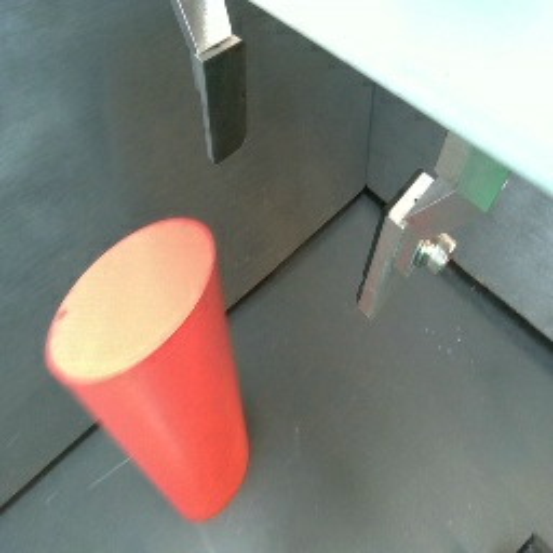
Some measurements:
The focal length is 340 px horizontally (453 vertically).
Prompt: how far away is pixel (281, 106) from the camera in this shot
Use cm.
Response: 28.9

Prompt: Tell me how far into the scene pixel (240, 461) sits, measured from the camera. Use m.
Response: 0.202

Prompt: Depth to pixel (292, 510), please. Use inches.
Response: 8.3

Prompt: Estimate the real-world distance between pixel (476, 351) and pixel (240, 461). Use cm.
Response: 18.9

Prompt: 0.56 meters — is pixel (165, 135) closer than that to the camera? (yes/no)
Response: yes

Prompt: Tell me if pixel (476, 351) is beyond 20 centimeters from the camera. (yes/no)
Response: yes

